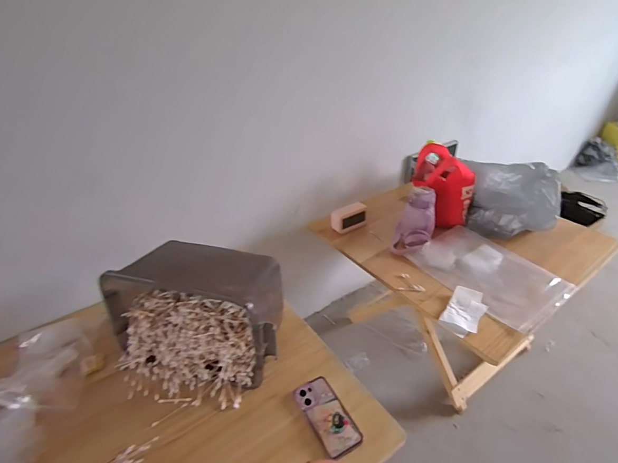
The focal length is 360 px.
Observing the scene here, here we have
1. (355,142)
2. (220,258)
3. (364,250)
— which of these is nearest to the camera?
(220,258)

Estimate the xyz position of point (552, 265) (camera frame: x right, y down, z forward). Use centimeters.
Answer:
(78.9, 11.0, 113.6)

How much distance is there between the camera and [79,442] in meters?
0.729

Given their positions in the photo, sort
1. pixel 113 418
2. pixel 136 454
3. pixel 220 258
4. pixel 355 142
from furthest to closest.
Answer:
pixel 355 142 → pixel 220 258 → pixel 113 418 → pixel 136 454

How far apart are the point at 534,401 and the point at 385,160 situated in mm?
1088

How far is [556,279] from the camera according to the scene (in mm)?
1042

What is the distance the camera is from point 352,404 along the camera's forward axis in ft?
2.461

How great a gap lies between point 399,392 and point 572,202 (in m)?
1.734

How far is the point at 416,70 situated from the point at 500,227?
29.90 inches

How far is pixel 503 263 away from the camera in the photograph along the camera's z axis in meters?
1.106

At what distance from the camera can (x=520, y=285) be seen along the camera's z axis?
103.5cm

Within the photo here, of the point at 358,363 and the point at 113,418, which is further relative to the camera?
the point at 358,363

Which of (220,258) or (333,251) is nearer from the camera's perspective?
(220,258)

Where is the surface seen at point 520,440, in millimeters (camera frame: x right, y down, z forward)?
(687, 678, 1141)

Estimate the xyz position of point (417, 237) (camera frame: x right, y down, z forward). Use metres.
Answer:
(0.366, 0.021, 1.192)

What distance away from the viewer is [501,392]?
1.291 meters

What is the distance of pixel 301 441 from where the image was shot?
0.705 meters

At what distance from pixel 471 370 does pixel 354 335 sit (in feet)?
1.595

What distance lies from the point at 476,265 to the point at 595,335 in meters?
0.919

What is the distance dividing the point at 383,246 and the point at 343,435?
27.12 inches

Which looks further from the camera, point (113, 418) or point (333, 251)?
point (333, 251)

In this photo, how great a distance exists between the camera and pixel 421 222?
1224mm

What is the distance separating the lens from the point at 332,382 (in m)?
0.792
